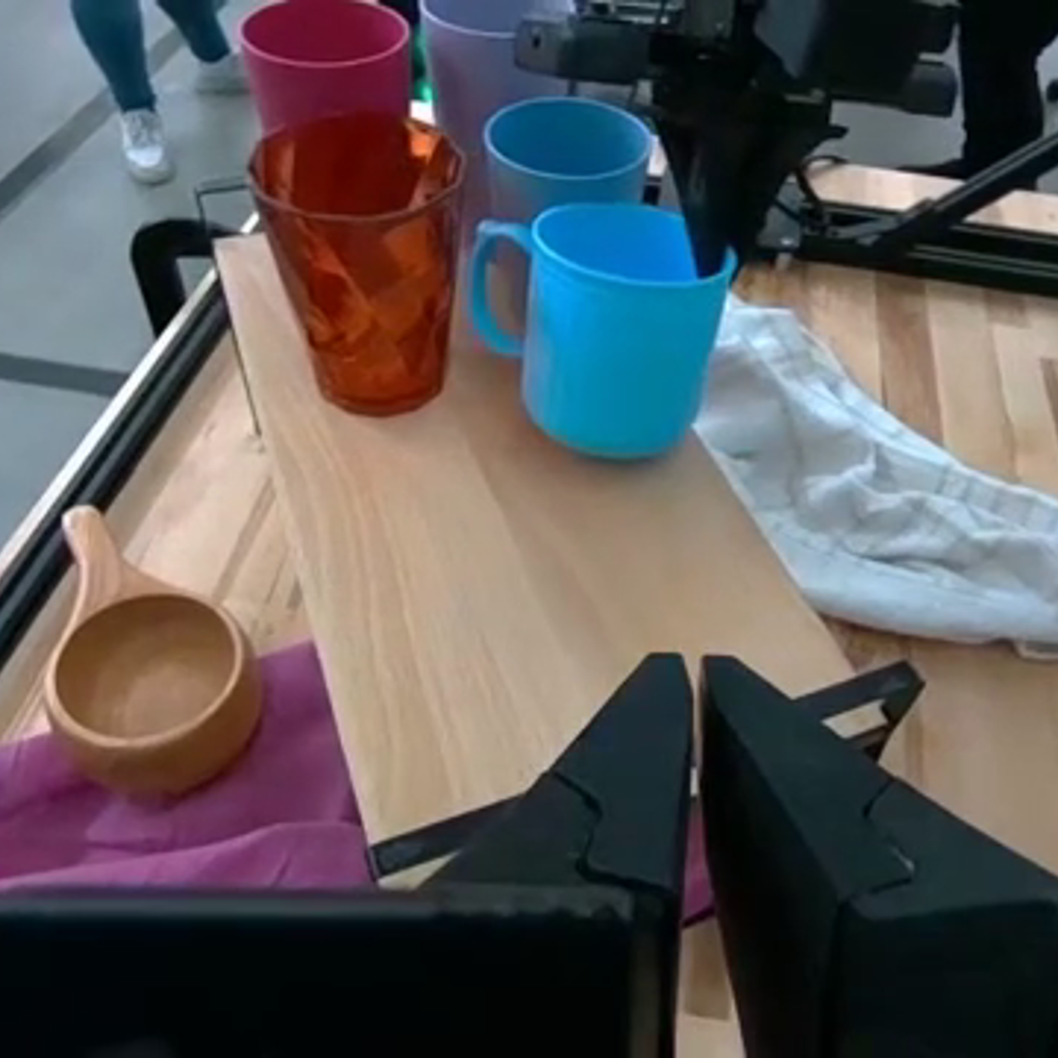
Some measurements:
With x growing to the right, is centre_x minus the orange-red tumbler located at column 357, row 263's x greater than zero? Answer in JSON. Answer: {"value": "yes"}
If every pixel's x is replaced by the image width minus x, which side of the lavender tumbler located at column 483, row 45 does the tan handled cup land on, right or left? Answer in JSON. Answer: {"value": "right"}
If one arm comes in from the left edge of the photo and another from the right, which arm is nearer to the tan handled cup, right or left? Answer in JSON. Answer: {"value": "left"}
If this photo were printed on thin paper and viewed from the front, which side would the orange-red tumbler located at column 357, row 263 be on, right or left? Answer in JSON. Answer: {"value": "left"}
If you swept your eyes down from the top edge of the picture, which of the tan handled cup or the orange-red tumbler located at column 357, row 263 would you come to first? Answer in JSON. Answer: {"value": "the orange-red tumbler"}
